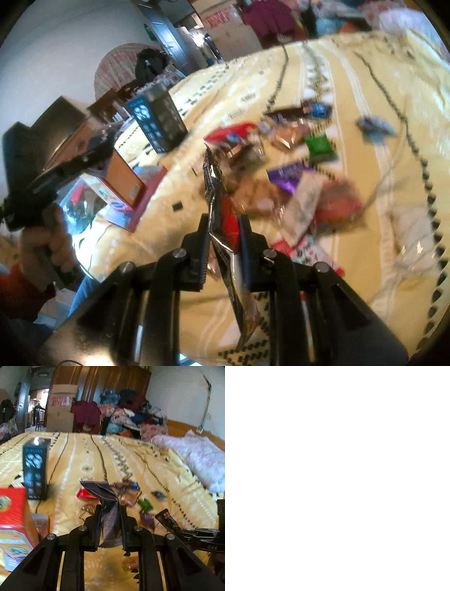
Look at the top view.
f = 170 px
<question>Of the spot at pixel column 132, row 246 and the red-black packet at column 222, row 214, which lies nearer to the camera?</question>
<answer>That would be the red-black packet at column 222, row 214.</answer>
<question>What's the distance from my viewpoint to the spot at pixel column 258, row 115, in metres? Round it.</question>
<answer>0.40 metres.</answer>
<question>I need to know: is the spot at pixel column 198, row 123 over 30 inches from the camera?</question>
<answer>No.</answer>
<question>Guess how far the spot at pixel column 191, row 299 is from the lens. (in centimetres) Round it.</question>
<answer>Depth: 17 centimetres.</answer>
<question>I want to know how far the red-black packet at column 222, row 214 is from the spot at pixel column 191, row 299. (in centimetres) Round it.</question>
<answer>I get 14 centimetres.</answer>
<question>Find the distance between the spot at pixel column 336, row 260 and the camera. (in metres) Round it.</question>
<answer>It's roughly 0.14 metres from the lens.</answer>
